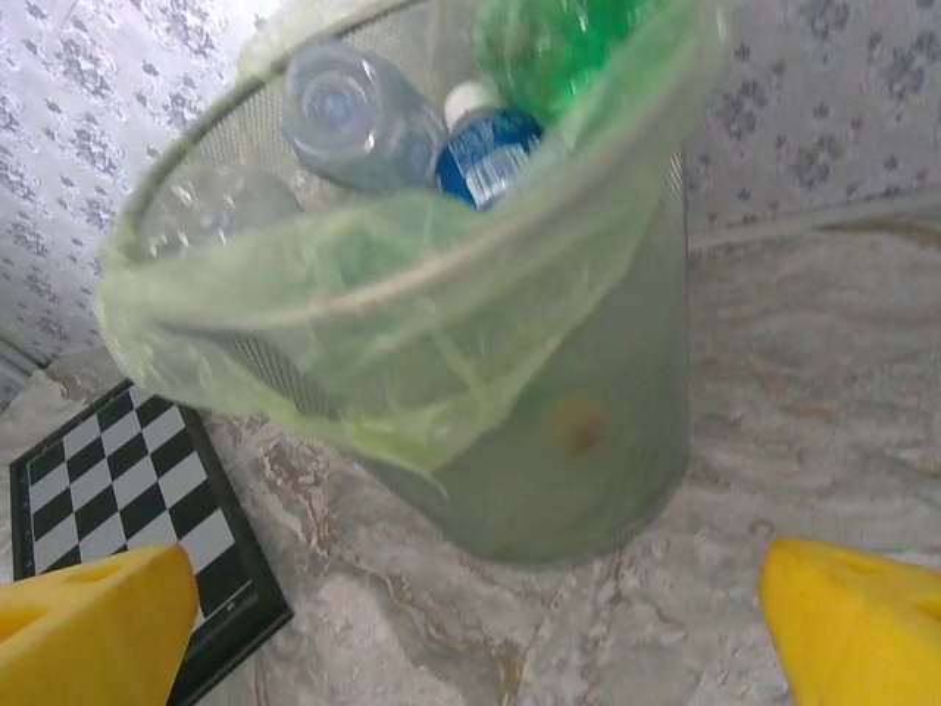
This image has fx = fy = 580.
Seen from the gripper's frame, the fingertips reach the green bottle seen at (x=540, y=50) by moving 3 centimetres to the right, 8 centimetres up and 20 centimetres forward.
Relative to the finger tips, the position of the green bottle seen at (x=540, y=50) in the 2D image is higher.
